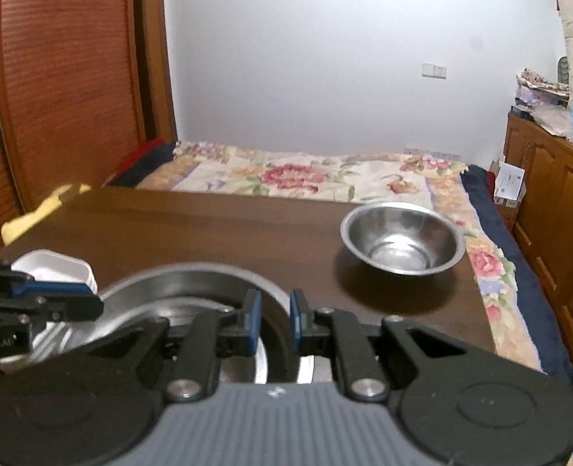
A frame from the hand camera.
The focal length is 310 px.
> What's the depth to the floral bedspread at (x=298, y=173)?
1.294 metres
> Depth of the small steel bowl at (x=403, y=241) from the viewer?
0.351 metres
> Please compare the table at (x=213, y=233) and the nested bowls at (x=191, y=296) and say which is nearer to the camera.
the nested bowls
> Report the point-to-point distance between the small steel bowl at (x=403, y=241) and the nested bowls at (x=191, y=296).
0.249 metres
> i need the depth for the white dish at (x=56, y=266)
0.299 metres
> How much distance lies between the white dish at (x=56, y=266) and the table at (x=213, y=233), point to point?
0.208 metres
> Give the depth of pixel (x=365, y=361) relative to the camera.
0.068 metres
